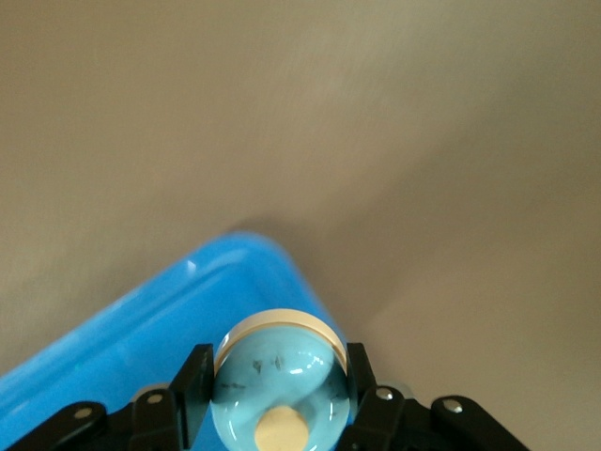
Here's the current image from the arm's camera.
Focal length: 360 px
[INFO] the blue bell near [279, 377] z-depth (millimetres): 133
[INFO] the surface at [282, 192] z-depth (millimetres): 242
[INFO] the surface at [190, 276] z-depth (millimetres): 207
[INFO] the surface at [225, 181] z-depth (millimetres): 237
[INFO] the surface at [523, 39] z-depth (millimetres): 248
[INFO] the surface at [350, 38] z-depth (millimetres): 236
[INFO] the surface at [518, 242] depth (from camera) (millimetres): 264
